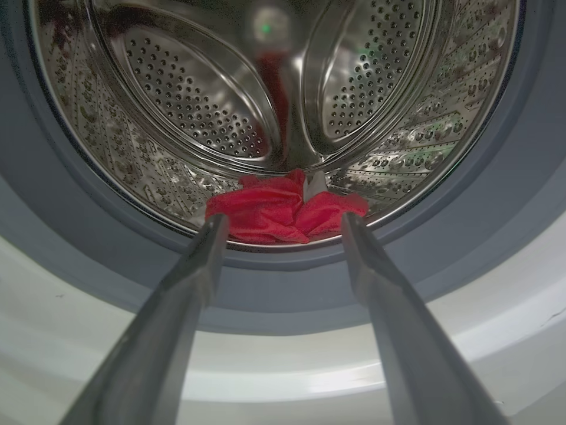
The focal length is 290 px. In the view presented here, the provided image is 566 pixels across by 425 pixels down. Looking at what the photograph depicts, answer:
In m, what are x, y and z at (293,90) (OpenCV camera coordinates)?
(0.017, -0.204, 0.480)

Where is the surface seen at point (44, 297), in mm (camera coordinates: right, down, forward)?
(-164, 58, 199)

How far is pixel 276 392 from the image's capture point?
272 millimetres

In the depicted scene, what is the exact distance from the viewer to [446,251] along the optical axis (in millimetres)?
200

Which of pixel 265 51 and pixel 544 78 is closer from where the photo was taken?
pixel 544 78

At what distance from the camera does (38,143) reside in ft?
0.553

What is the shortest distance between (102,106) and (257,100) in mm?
232

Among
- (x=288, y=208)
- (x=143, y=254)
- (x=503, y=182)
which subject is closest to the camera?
(x=503, y=182)

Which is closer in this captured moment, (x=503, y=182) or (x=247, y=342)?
(x=503, y=182)

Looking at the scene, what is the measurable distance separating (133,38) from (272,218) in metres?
0.386

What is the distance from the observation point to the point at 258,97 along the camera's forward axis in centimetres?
48.8

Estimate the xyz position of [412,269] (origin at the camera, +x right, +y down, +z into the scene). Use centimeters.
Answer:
(9.5, 4.2, 21.2)

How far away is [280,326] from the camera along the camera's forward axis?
0.224 metres

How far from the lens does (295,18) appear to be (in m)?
0.418

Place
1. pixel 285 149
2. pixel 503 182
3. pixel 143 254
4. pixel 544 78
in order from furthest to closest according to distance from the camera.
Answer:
1. pixel 285 149
2. pixel 143 254
3. pixel 503 182
4. pixel 544 78

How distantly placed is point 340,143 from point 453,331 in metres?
0.383

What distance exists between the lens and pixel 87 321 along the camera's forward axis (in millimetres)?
217

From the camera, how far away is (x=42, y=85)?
183 millimetres

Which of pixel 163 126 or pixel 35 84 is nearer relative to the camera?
pixel 35 84

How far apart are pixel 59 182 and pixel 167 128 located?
1.235 ft

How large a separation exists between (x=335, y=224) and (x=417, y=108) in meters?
0.292

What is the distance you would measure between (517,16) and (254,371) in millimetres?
329

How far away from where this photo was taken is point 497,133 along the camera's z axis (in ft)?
0.610
